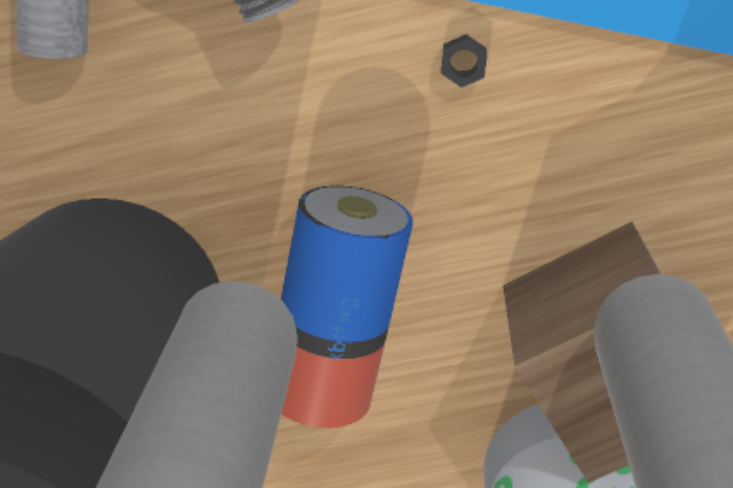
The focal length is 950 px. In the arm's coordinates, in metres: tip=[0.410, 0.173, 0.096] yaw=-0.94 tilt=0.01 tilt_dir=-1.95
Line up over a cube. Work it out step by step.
Cube: at (566, 342)
Spot straight below the gripper: (438, 66)
Error right in the image: about 0.026 m
Error up in the image: about -0.050 m
Image right, in the arm's axes = (cos(yaw), sin(yaw)) = (cos(-0.94), sin(-0.94)) = (0.590, -0.808)
Image up, in the arm's axes = (-sin(yaw), cos(yaw)) = (0.808, 0.590)
Move = error right * image right + error up * image up = 0.026 * (0.590, -0.808) + (-0.050) * (0.808, 0.590) = (-0.025, -0.051) m
Target = tip + move = (0.410, 0.173) + (-0.025, -0.051) = (0.385, 0.122) m
Distance to move = sqrt((-0.025)^2 + (-0.051)^2) = 0.057 m
Lined up before the move (within 0.02 m)? 0.057 >= 0.02, so no
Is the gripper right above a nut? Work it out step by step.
Nut: at (469, 75)
Spot straight below the gripper: (438, 66)
Error right in the image: about 0.007 m
Error up in the image: about -0.001 m
Image right, in the arm's axes = (cos(yaw), sin(yaw)) = (cos(-0.94), sin(-0.94)) = (0.590, -0.808)
Image up, in the arm's axes = (-sin(yaw), cos(yaw)) = (0.808, 0.590)
Move = error right * image right + error up * image up = 0.007 * (0.590, -0.808) + (-0.001) * (0.808, 0.590) = (0.003, -0.006) m
Target = tip + move = (0.410, 0.173) + (0.003, -0.006) = (0.413, 0.167) m
Distance to move = sqrt(0.003^2 + (-0.006)^2) = 0.007 m
Lined up (within 0.02 m)? 0.007 < 0.02, so yes
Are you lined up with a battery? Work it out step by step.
Battery: at (342, 299)
Spot straight below the gripper: (438, 66)
Error right in the image: about -0.021 m
Error up in the image: about -0.044 m
Image right, in the arm's axes = (cos(yaw), sin(yaw)) = (cos(-0.94), sin(-0.94)) = (0.590, -0.808)
Image up, in the arm's axes = (-sin(yaw), cos(yaw)) = (0.808, 0.590)
Move = error right * image right + error up * image up = -0.021 * (0.590, -0.808) + (-0.044) * (0.808, 0.590) = (-0.048, -0.009) m
Target = tip + move = (0.410, 0.173) + (-0.048, -0.009) = (0.362, 0.164) m
Distance to move = sqrt((-0.048)^2 + (-0.009)^2) = 0.049 m
Lined up (within 0.02 m)? 0.049 >= 0.02, so no
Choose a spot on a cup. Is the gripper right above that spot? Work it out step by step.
Cup: at (9, 421)
Spot straight below the gripper: (438, 66)
Error right in the image: about -0.100 m
Error up in the image: about -0.076 m
Image right, in the arm's axes = (cos(yaw), sin(yaw)) = (cos(-0.94), sin(-0.94)) = (0.590, -0.808)
Image up, in the arm's axes = (-sin(yaw), cos(yaw)) = (0.808, 0.590)
Move = error right * image right + error up * image up = -0.100 * (0.590, -0.808) + (-0.076) * (0.808, 0.590) = (-0.120, 0.036) m
Target = tip + move = (0.410, 0.173) + (-0.120, 0.036) = (0.290, 0.209) m
Distance to move = sqrt((-0.120)^2 + 0.036^2) = 0.125 m
Lined up (within 0.02 m)? 0.125 >= 0.02, so no
